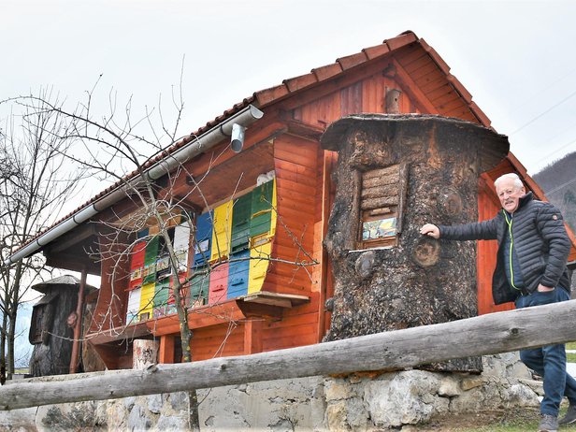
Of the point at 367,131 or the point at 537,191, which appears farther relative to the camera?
the point at 537,191

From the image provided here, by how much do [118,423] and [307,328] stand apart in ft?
10.1

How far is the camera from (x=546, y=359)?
4686mm

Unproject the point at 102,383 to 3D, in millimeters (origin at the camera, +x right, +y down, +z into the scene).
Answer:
(-1865, 1687, 6529)

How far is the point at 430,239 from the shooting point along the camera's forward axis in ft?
21.0

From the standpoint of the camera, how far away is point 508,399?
6.46m

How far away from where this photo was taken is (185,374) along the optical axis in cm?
577

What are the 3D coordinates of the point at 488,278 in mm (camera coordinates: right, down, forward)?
(3130, 970, 10095)

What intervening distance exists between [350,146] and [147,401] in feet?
14.0

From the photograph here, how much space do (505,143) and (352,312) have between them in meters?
2.57

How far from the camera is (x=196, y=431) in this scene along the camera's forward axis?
5.99m

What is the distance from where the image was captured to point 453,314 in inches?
247

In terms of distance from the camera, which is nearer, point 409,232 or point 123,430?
point 409,232

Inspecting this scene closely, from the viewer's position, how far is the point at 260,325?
8.07 meters

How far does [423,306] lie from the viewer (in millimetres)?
6171

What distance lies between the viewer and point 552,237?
15.9ft

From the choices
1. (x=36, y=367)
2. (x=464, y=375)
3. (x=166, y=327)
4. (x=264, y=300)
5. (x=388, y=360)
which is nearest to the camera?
(x=388, y=360)

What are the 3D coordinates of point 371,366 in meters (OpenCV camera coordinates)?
(0.60, 1.07, 4.61)

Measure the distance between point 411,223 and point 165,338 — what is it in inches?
188

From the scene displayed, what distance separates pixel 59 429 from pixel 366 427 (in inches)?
220

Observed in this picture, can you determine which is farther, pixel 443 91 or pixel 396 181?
pixel 443 91

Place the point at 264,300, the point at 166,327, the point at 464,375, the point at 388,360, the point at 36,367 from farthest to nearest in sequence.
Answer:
the point at 36,367, the point at 166,327, the point at 264,300, the point at 464,375, the point at 388,360

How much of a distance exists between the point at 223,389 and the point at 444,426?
310 cm
